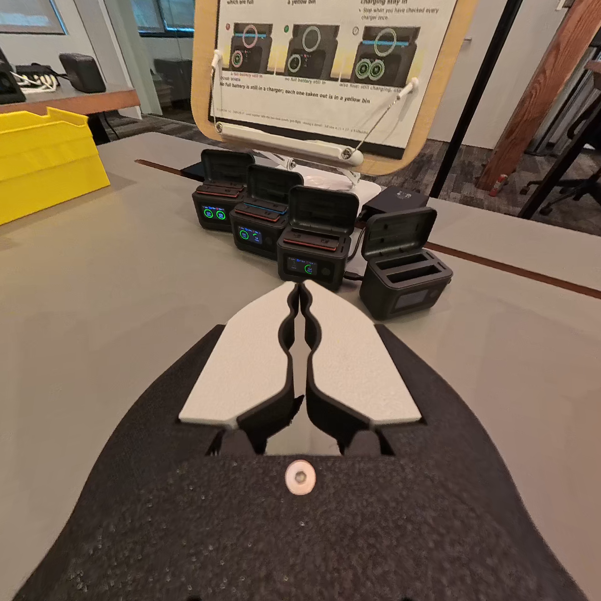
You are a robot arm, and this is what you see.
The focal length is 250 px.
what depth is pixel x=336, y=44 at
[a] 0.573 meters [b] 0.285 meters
[b]

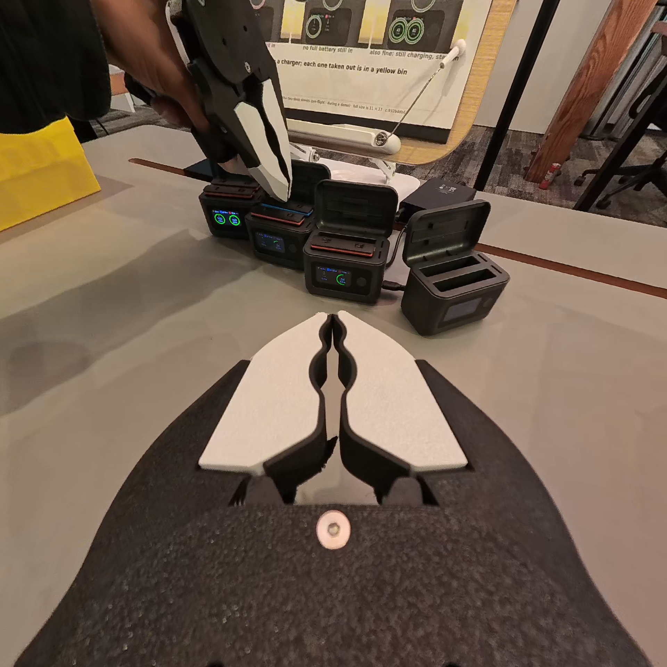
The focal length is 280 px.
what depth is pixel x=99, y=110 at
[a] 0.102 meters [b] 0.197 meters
[b]

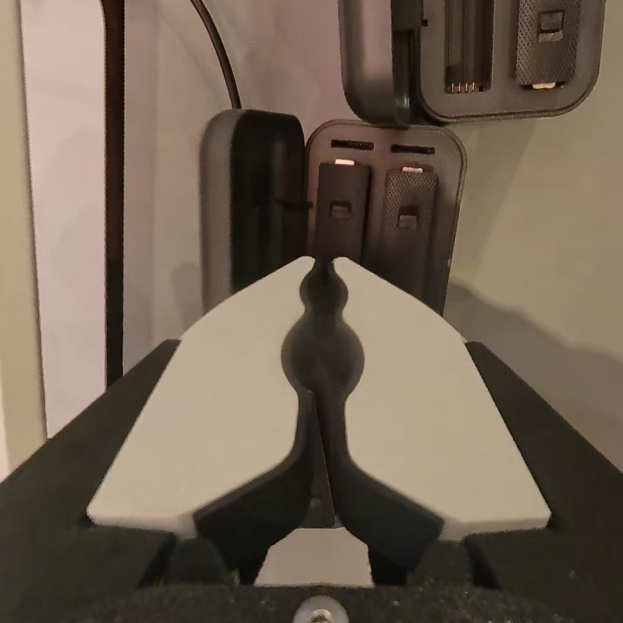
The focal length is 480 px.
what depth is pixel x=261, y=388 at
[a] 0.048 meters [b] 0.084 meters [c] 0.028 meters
[b]

